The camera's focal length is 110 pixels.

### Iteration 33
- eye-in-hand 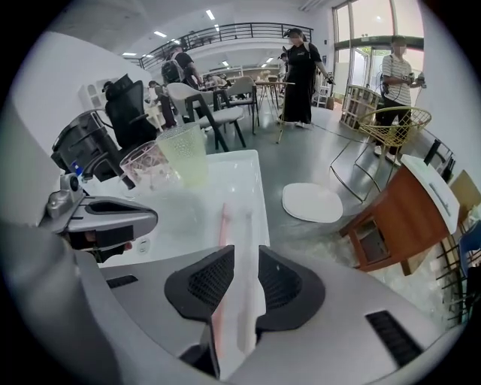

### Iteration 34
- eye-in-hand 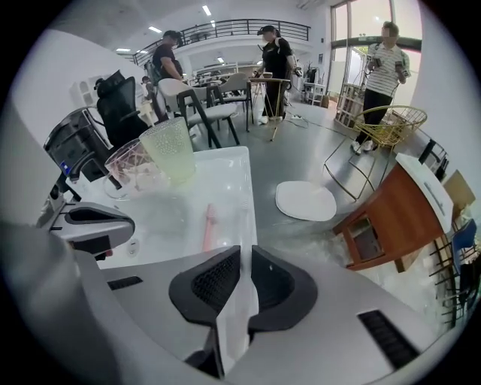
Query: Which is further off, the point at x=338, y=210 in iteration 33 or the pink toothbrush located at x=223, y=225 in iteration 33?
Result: point at x=338, y=210 in iteration 33
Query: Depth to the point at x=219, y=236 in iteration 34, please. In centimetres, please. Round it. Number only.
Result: 13

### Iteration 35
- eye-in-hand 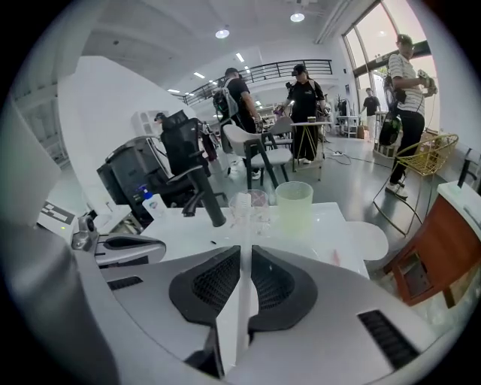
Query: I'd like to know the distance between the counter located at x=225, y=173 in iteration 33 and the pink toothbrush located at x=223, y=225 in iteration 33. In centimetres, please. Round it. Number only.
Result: 11
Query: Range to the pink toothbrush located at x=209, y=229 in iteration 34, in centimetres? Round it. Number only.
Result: 13
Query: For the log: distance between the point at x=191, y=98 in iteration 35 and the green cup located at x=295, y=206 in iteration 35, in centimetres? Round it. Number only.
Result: 660
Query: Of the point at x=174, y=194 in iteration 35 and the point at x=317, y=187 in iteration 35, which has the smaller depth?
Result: point at x=174, y=194 in iteration 35
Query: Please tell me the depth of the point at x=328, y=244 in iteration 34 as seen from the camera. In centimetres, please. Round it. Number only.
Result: 74
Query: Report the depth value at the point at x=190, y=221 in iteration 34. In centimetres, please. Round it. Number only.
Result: 14
